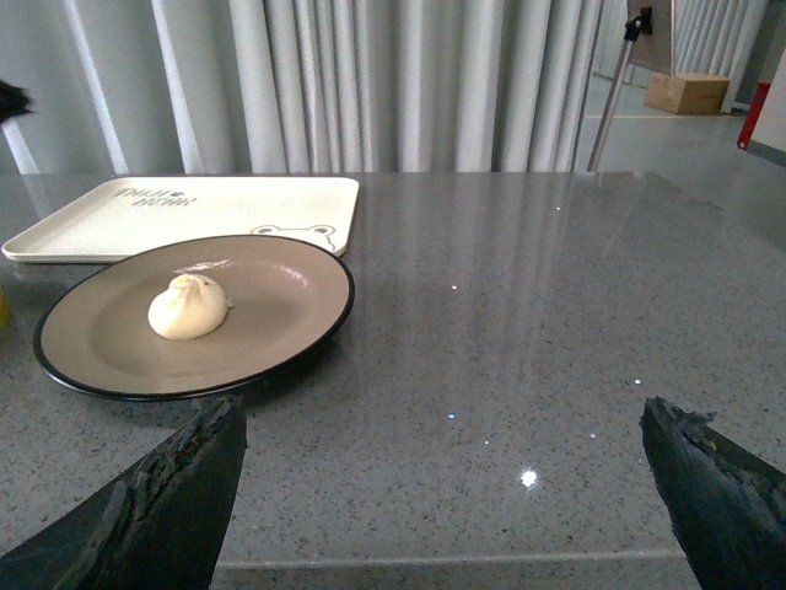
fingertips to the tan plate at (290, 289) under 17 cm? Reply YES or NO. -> NO.
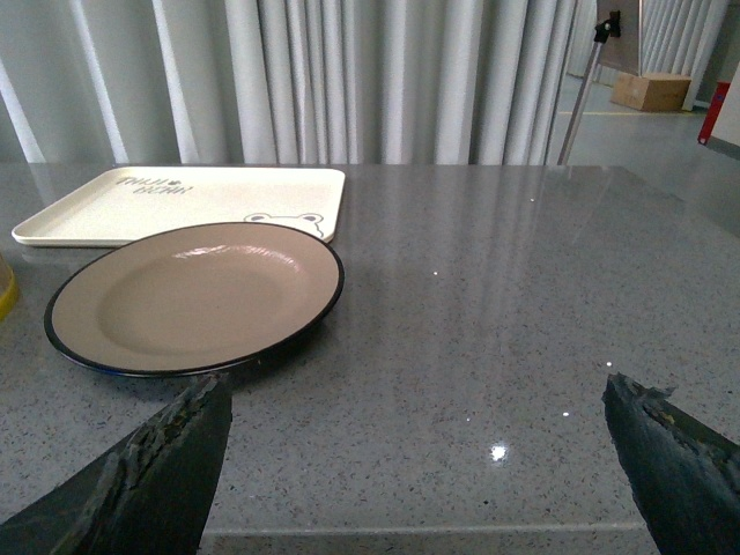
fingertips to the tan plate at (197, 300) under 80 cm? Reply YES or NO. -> YES.
